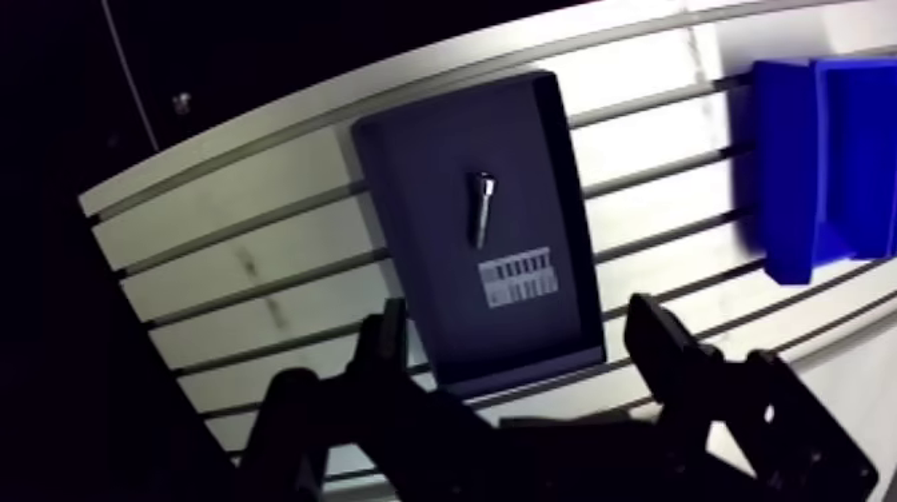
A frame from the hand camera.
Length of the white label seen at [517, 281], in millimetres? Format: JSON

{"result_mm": 51}

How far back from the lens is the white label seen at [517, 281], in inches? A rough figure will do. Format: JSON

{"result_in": 14}

